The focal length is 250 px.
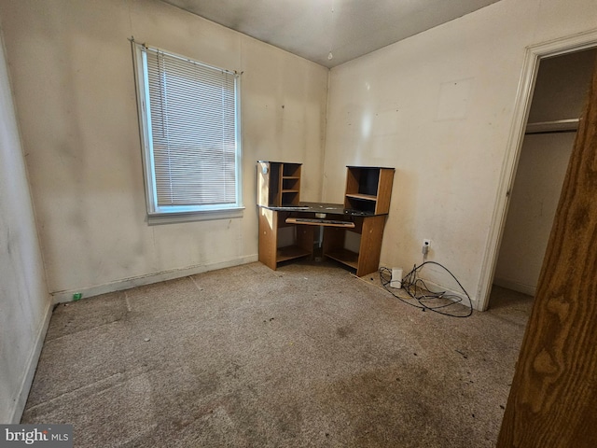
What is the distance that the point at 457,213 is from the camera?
97.8 inches

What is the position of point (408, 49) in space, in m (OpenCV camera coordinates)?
(1.21, -1.92, 2.71)

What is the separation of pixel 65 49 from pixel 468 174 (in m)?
3.68

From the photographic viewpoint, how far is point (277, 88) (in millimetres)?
3197

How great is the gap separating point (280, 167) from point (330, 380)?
2.38 meters

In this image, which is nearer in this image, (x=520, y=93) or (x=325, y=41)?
(x=520, y=93)

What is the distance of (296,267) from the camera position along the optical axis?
3311mm

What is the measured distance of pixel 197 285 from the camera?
2709 millimetres

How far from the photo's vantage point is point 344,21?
245 cm

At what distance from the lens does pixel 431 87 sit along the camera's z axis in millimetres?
2566

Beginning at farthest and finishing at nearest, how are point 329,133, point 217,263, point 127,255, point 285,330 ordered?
1. point 329,133
2. point 217,263
3. point 127,255
4. point 285,330

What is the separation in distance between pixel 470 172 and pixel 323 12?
2.07 metres

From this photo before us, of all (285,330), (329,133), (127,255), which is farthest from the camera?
(329,133)

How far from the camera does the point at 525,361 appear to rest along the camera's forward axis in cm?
51

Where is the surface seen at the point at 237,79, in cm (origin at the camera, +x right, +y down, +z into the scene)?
(-72, -169, 287)

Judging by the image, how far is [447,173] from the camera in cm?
252

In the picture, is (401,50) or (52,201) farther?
(401,50)

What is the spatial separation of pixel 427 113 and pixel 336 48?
1.40 metres

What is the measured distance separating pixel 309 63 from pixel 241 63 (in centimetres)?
105

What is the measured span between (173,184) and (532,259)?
4.05m

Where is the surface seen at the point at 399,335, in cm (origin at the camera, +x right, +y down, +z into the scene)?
(82, 90, 198)

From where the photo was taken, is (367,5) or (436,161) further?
(436,161)

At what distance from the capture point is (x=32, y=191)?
6.54ft
